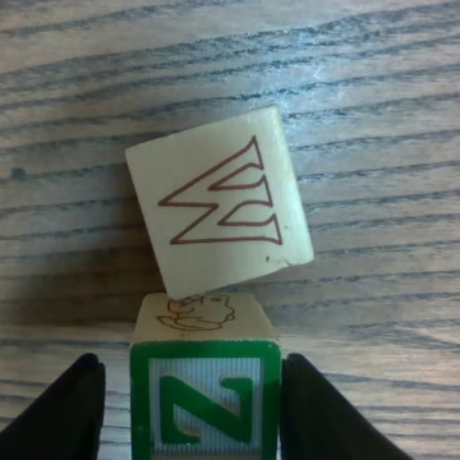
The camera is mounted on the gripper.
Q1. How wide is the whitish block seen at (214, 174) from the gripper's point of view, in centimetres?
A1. 2.9

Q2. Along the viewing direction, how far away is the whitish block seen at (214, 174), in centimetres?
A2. 7.6

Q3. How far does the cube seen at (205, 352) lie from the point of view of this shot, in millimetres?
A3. 78

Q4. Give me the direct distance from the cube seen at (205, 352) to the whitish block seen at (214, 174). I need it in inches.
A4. 1.3

